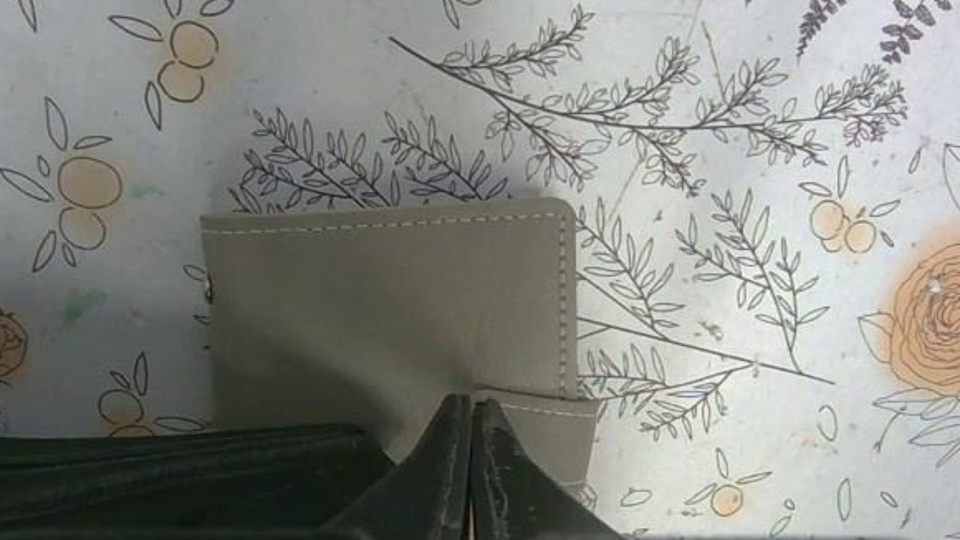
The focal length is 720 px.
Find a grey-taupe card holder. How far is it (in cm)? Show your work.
Position in the image: (389, 310)
Edge pixels: (213, 358), (575, 340)
Size in pixels = √((575 - 213)² + (358 - 340)²) = 362 px
Actual size ≈ 7.8 cm
Distance = focal length × actual size / size in pixels = 720 × 7.8 / 362 = 15.5 cm
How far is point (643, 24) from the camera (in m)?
0.156
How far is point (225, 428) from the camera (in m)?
0.160
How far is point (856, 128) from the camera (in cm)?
16.9
